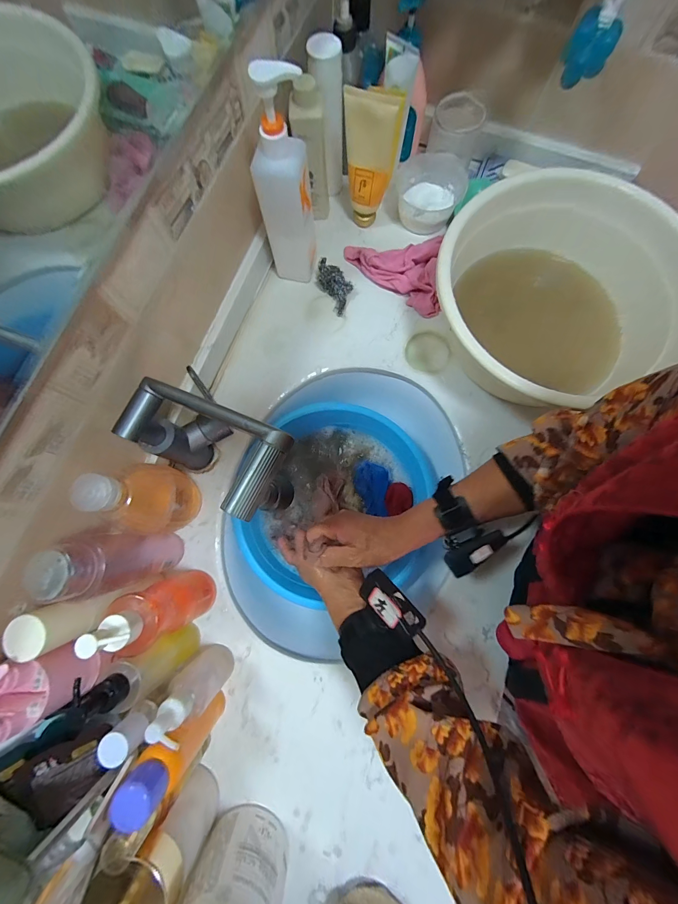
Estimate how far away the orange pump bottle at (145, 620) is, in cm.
36.1
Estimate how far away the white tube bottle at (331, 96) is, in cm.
49.5
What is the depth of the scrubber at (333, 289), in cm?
53.4
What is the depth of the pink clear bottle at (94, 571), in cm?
37.2
